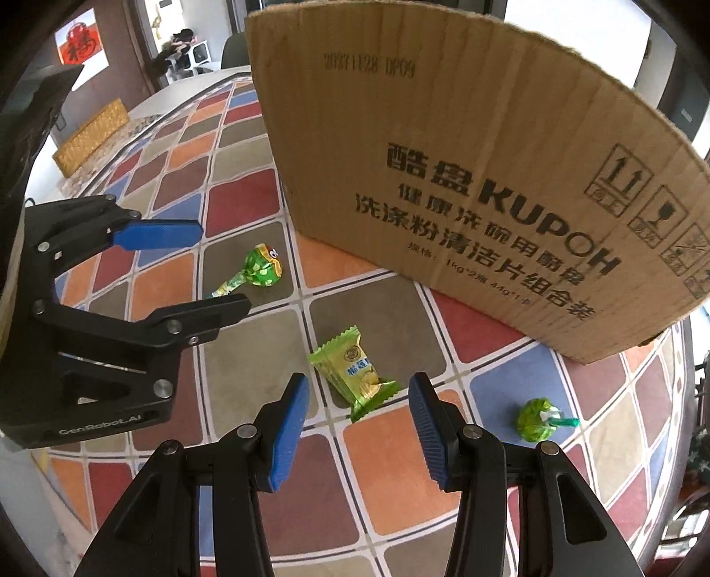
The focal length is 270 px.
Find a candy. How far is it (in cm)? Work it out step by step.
Pixel: (341, 359)
Edges: (330, 340), (377, 406)
Apparent span = √((377 − 330)² + (406 − 340)²) = 81 px
True span ≈ 4.2 cm
Depth = focal length × true span / apparent span = 270 × 4.2 / 81 = 14.0 cm
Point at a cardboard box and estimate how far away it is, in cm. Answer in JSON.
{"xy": [455, 149], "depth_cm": 7.8}
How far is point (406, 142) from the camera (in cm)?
8.5
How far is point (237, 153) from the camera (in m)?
0.25
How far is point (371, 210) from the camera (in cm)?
12.8
